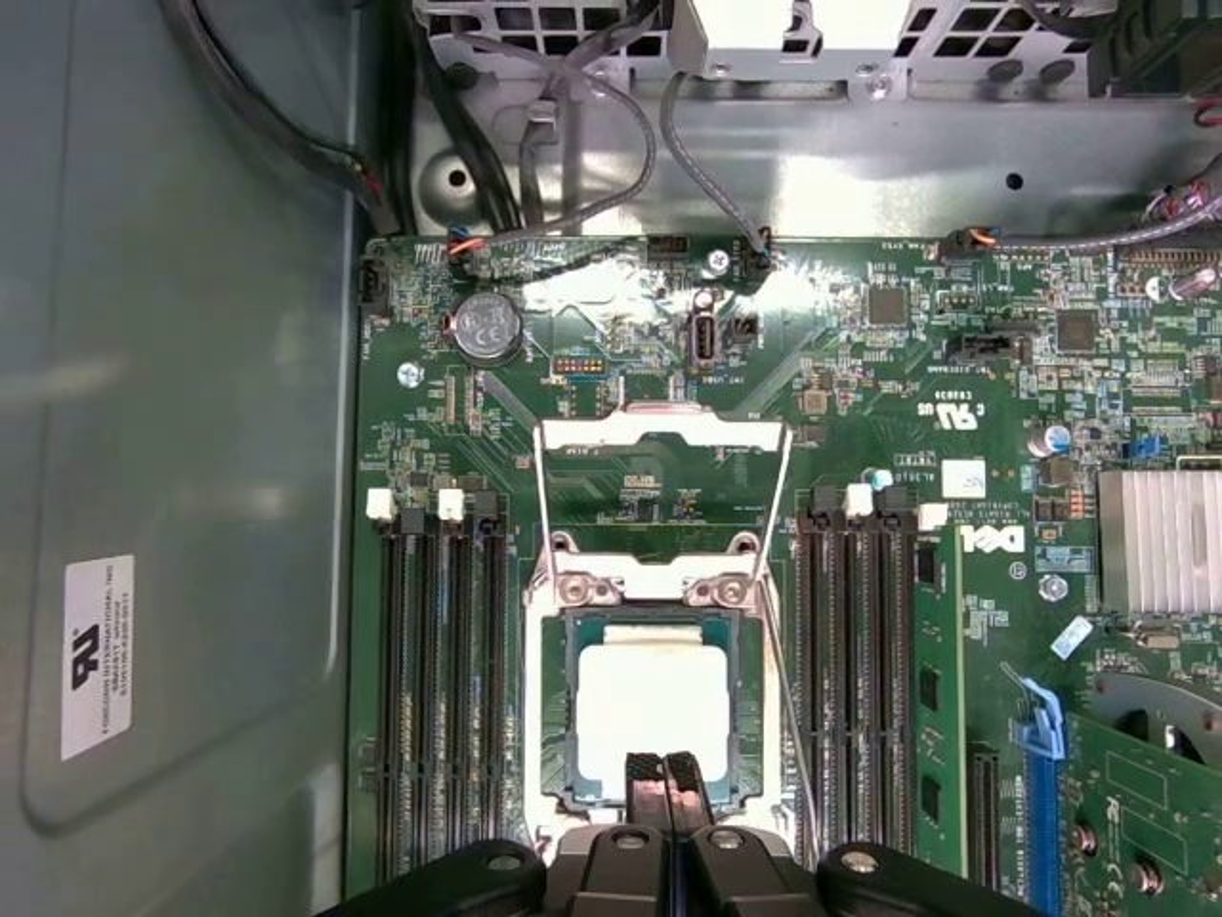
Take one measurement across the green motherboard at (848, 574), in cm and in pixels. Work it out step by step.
True span ≈ 25.1 cm
Edge pixels: (351, 565), (1209, 581)
Apparent span = √((1209 - 351)² + (581 - 565)²) = 858 px
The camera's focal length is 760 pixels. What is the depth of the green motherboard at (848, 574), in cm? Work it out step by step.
Depth = focal length × true span / apparent span = 760 × 25.1 / 858 = 22.2 cm
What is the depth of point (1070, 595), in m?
0.225
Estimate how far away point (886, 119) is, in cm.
24.9
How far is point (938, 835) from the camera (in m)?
0.202
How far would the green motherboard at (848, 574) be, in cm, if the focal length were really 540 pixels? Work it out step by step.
Depth = focal length × true span / apparent span = 540 × 25.1 / 858 = 15.8 cm
